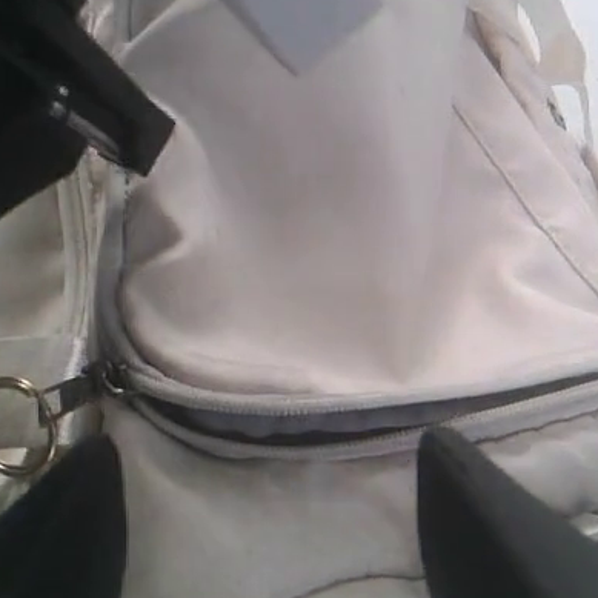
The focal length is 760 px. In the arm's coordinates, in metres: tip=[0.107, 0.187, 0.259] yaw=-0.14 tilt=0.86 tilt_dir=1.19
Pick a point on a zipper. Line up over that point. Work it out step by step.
Zipper: pixel (383, 412)
Where the gripper would land: (137, 586)
Offset right in the image ≈ 0.079 m
Offset up in the image ≈ 0.059 m
Image right, in the arm's axes = (cos(yaw), sin(yaw)) = (cos(-0.14), sin(-0.14)) = (0.990, -0.140)
Image up, in the arm's axes = (-sin(yaw), cos(yaw)) = (0.140, 0.990)
Move = offset right × image right + offset up × image up = 0.079 × (0.990, -0.140) + 0.059 × (0.140, 0.990) = (0.086, 0.047) m
New position = tip + move = (0.107, 0.187) + (0.086, 0.047) = (0.193, 0.234) m
Length of the move = √(0.086² + 0.047²) = 0.098 m
Lined up to begin with (within 0.02 m)? 0.098 ≥ 0.02, so no
